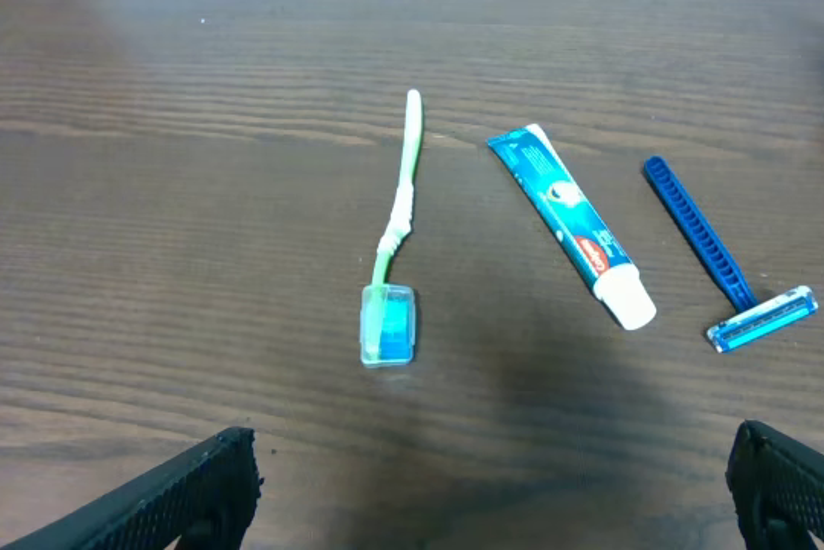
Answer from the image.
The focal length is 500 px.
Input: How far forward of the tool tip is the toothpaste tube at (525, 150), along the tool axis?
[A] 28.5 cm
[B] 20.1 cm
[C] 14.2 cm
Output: B
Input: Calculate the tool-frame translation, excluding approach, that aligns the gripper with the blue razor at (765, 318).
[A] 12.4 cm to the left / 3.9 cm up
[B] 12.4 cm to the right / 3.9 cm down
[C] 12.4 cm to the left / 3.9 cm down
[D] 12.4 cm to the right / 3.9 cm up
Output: B
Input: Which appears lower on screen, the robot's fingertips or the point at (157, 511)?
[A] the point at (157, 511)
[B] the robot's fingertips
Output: A
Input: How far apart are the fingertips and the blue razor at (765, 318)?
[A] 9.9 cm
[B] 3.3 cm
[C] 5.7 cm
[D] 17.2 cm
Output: D
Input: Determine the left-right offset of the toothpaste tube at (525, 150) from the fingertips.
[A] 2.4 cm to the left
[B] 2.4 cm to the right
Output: B
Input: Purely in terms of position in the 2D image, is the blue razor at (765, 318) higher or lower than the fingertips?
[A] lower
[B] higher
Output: B
